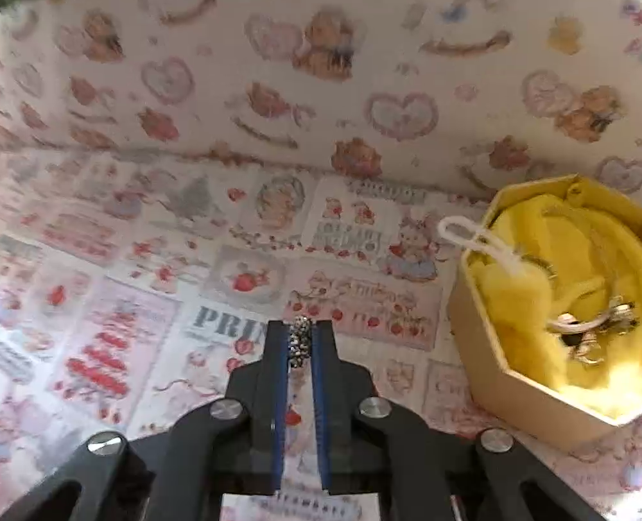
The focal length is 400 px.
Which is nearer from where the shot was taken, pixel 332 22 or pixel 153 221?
pixel 332 22

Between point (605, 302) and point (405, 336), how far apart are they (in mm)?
99

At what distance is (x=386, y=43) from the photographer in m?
0.152

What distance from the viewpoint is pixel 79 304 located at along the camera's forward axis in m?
0.187

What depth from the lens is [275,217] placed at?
0.705ft

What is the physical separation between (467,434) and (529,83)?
155 millimetres

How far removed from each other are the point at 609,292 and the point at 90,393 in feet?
0.835

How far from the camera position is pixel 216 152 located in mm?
242

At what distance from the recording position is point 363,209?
21.2cm

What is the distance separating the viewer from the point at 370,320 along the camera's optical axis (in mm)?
179

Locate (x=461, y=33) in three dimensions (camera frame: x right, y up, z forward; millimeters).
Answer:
(61, 94, 137)

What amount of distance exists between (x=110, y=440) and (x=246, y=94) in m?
0.181

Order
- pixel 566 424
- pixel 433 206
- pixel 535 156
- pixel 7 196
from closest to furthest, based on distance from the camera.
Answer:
pixel 566 424 < pixel 535 156 < pixel 433 206 < pixel 7 196

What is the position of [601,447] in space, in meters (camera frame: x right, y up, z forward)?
(0.123, -0.084, 0.125)

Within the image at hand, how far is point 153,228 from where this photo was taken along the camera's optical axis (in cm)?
21.5

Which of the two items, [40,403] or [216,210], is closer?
[40,403]

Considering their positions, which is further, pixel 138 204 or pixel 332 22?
pixel 138 204

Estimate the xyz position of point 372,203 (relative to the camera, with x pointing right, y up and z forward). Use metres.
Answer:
(0.029, 0.031, 0.214)

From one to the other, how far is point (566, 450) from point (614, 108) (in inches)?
6.06

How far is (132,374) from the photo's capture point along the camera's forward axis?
0.167 metres

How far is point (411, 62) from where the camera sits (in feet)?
0.514

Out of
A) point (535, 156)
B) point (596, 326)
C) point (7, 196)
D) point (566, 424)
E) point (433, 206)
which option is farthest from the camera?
point (7, 196)

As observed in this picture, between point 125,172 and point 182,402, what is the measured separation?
0.165 m
